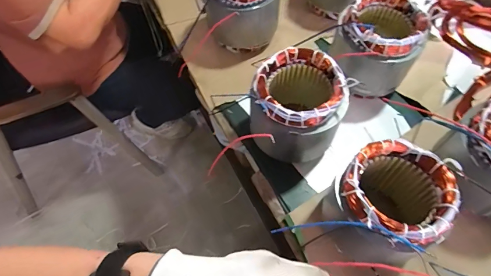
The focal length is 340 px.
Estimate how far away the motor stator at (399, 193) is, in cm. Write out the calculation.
Edge pixels: (321, 204), (460, 204)
Physical span ≈ 20.5 cm
Apparent span = 460 - 321 = 139 px
Distance from the camera = focal length × physical span / apparent span = 340 × 20.5 / 139 = 50.1 cm
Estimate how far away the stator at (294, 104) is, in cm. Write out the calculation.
Edge pixels: (297, 47), (297, 162)
Physical span ≈ 19.9 cm
Apparent span = 162 - 47 = 115 px
Distance from the camera = focal length × physical span / apparent span = 340 × 19.9 / 115 = 58.8 cm
